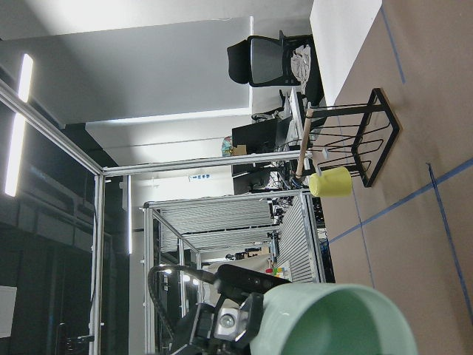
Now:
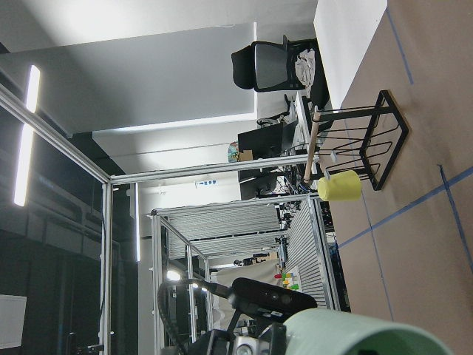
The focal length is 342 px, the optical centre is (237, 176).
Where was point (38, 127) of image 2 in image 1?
[30, 117]
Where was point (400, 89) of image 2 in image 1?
[393, 88]
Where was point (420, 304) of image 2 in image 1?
[406, 299]
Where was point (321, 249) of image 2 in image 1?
[312, 245]
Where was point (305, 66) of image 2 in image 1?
[301, 62]
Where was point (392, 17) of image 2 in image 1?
[387, 16]
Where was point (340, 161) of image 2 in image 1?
[332, 158]
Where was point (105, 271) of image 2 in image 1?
[96, 263]
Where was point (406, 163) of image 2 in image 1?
[396, 161]
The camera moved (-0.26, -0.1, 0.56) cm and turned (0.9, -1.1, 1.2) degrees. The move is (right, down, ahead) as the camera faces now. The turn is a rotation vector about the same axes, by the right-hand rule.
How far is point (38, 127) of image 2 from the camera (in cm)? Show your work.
Same point in image 1: (30, 117)
Lens distortion: small
Without the rotation = (30, 117) rotated by (-0.9, 1.1, -1.2) degrees = (38, 127)
Parallax in x = 38 - 38 = 0 px, too small to triangulate
Depth by eye ≈ 103.3 cm
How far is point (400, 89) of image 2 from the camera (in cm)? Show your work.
Same point in image 1: (393, 88)
Lens distortion: small
Without the rotation = (393, 88) rotated by (-0.9, 1.1, -1.2) degrees = (399, 90)
Parallax in x = 399 - 400 = -1 px, too small to triangulate
Depth by eye ≈ 70.7 cm
